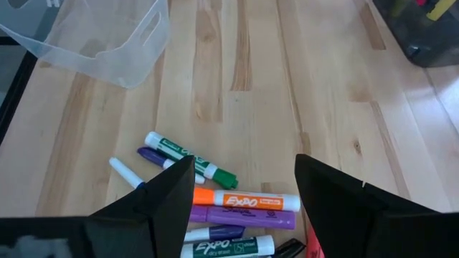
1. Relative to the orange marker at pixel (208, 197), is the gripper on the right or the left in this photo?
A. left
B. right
B.
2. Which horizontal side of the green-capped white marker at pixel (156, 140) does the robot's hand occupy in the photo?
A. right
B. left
A.
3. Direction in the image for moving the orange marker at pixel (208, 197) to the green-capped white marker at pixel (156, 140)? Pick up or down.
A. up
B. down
A.
